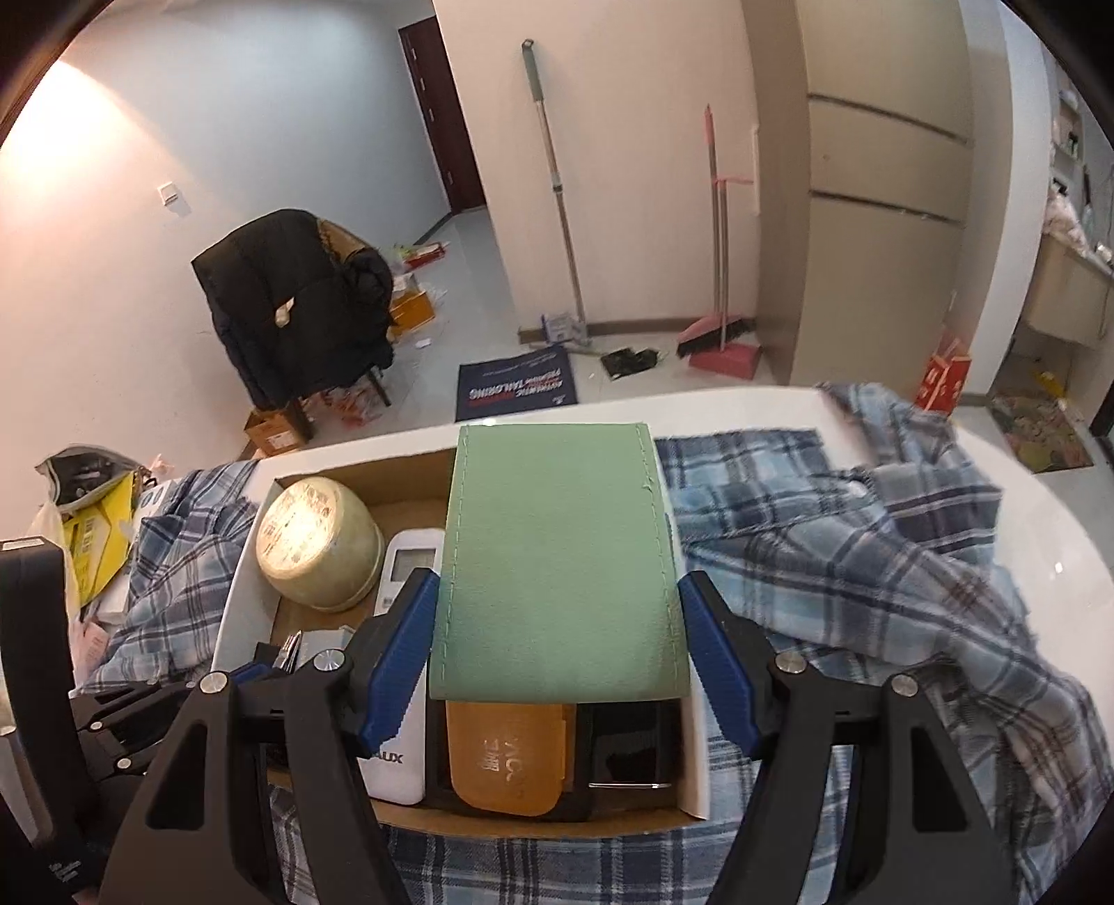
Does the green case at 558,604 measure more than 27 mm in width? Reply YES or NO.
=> YES
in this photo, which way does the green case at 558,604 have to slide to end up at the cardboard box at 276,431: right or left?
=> left
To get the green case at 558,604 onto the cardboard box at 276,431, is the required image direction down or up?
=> up
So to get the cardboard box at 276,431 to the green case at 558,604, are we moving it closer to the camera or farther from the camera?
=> closer
